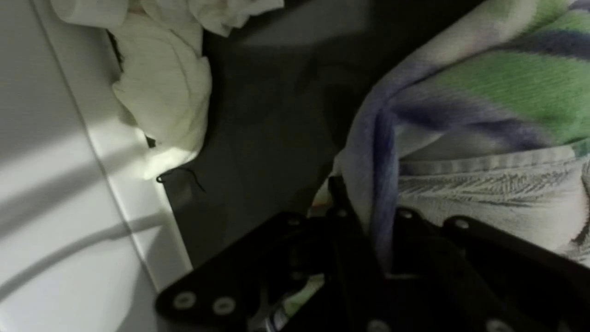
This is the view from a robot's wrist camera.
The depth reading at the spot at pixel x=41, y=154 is 182 mm.
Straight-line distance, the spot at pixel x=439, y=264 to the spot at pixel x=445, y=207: 69 mm.
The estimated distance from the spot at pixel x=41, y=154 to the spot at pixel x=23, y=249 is 50 mm.
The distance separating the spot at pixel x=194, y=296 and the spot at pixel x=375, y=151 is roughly 85 mm.
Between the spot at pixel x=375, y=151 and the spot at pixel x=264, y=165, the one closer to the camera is the spot at pixel x=375, y=151.
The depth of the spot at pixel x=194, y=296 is 84 mm.
